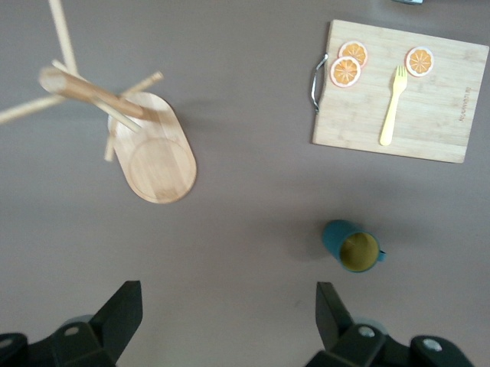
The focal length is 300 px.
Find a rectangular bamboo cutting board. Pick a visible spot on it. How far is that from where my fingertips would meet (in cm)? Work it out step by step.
Where the fingertips would meet: at (228, 298), depth: about 16.4 cm
Rectangular bamboo cutting board: at (436, 123), depth: about 60.8 cm
Ahead = object depth - fingertip depth = 60.8 - 16.4 = 44.4 cm
Right of the fingertips: about 40.2 cm
Down from the fingertips: about -19.3 cm
Total distance = sqrt(ahead^2 + right^2 + down^2) = sqrt(44.4^2 + 40.2^2 + (-19.3)^2) = 62.9 cm
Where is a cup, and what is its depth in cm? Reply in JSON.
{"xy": [354, 246], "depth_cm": 61.4}
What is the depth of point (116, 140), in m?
0.570
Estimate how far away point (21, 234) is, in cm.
58.9
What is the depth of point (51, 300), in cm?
61.5
